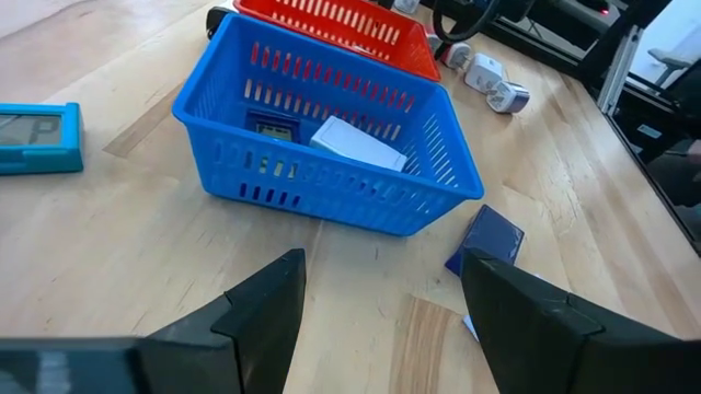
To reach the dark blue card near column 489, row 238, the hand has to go right.
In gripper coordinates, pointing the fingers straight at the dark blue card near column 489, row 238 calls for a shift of 7.5cm right and 4.3cm down.
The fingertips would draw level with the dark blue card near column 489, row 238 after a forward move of 10.7cm.
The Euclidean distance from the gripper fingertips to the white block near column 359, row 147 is 13.8cm.
